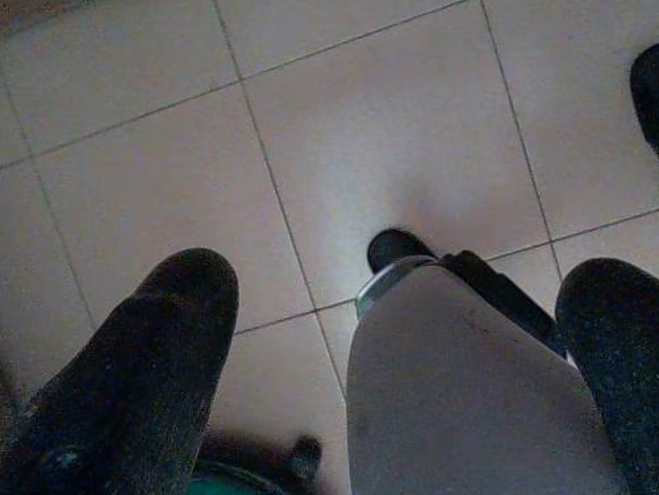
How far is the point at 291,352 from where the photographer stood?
24.81 inches

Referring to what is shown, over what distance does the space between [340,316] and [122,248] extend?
271 mm

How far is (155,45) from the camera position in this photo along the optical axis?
603 millimetres

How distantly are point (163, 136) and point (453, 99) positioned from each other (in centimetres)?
33.0

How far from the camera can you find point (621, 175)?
55.8 centimetres

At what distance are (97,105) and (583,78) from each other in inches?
21.37

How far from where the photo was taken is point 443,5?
0.555 m

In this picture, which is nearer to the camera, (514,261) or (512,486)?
(512,486)

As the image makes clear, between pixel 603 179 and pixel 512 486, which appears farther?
pixel 603 179

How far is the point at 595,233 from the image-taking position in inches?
22.44

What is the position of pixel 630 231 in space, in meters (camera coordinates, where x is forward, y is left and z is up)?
(0.565, -0.333, 0.018)

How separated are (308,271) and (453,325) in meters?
0.462

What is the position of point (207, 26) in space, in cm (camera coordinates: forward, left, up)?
(59.2, 13.5, 24.4)

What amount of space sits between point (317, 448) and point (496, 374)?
1.835ft

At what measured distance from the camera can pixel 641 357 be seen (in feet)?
0.245

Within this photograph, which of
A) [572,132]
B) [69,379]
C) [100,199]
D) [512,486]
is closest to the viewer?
[69,379]

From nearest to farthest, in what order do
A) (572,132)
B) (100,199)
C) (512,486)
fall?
(512,486), (572,132), (100,199)

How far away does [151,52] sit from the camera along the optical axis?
0.605m

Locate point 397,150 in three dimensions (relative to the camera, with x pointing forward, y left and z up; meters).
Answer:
(0.585, -0.076, 0.108)

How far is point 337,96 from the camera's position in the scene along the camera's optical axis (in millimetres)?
585

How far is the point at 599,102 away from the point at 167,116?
1.568 feet

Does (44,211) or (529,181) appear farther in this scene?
(44,211)

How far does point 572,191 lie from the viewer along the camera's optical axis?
1.859 feet
